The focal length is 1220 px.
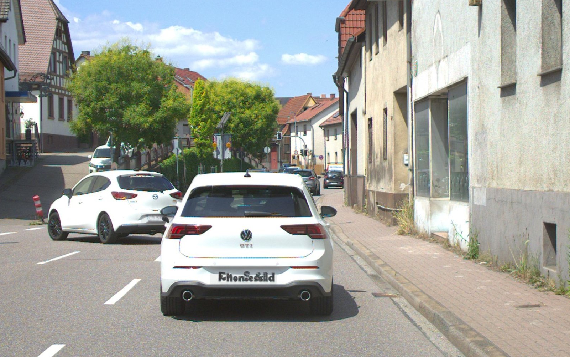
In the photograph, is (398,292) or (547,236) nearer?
(547,236)

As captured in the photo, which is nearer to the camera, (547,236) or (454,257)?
(547,236)

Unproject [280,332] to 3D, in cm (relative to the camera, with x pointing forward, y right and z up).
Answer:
(1110, -4, -139)

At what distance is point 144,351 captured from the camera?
9.98 m

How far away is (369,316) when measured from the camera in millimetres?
12338

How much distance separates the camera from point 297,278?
1140 centimetres

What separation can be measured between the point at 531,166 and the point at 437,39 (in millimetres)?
8226

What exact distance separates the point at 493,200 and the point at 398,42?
12427 mm

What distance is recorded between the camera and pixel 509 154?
15.6m

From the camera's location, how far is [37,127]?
79.7m

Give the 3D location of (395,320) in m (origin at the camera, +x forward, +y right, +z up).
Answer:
(12.03, 1.09, -1.39)

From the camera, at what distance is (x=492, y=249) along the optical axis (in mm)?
16638

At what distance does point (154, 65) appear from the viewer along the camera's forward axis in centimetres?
5541

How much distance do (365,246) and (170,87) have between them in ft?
118

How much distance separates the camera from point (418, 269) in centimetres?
1654

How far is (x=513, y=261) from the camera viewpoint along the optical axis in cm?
1521

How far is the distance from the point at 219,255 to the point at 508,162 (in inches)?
220

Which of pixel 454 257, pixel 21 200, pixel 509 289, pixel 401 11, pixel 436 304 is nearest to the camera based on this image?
pixel 436 304

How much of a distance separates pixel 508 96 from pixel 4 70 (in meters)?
41.7

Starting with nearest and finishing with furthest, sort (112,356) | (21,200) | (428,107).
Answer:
(112,356) < (428,107) < (21,200)

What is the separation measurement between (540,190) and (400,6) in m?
15.1

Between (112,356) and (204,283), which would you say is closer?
(112,356)

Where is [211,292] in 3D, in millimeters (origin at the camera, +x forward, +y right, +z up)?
(11450, -691, -1067)
